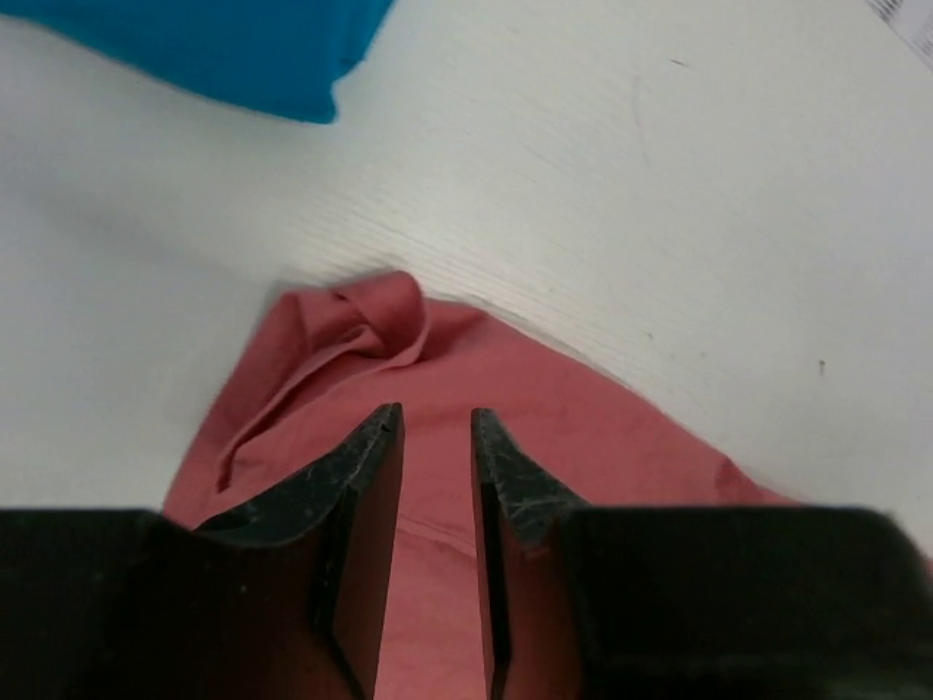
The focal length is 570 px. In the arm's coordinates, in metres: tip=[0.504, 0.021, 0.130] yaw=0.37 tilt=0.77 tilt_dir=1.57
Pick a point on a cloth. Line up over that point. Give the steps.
Cloth: at (331, 353)
Where the gripper would land: (370, 358)
Gap right in the image: about -0.016 m
Gap up in the image: about 0.004 m
Image right, in the arm's axes = (cos(yaw), sin(yaw)) = (cos(0.37), sin(0.37)) = (0.932, 0.362)
Image up, in the arm's axes = (-sin(yaw), cos(yaw)) = (-0.362, 0.932)
Move = gap right * image right + gap up * image up = -0.016 * (0.932, 0.362) + 0.004 * (-0.362, 0.932) = (-0.016, -0.002) m
New position = tip + move = (0.504, 0.021) + (-0.016, -0.002) = (0.488, 0.019) m
Length of the move = sqrt((-0.016)^2 + (-0.002)^2) = 0.016 m
Lined up before the move (within 0.02 m)? 0.016 < 0.02, so yes
